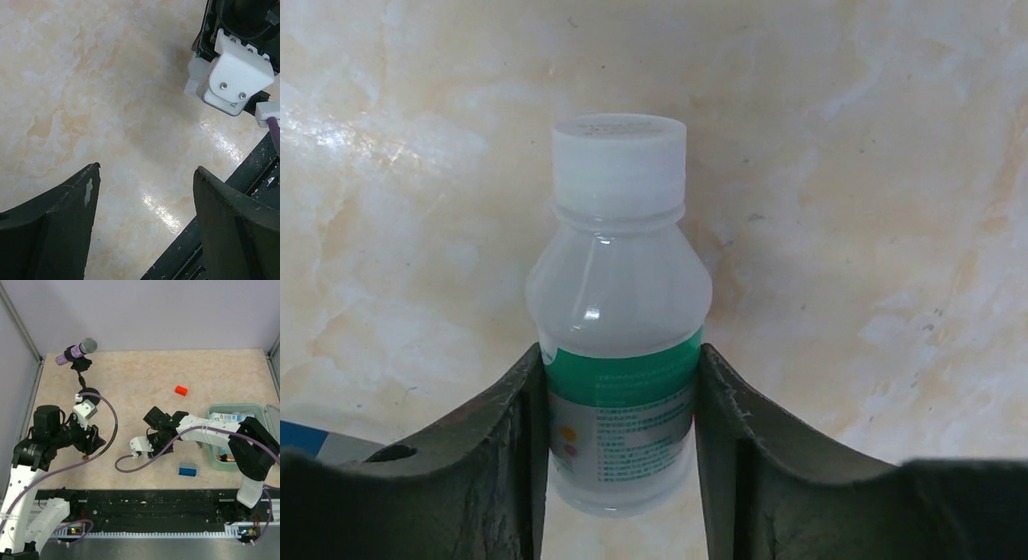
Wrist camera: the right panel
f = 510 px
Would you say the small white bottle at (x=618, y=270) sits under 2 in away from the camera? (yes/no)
no
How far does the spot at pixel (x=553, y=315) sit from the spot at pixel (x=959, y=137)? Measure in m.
around 0.132 m
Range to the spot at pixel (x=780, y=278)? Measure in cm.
around 16.8 cm
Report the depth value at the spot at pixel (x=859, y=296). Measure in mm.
around 177 mm
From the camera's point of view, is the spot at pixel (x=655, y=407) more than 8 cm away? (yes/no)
yes
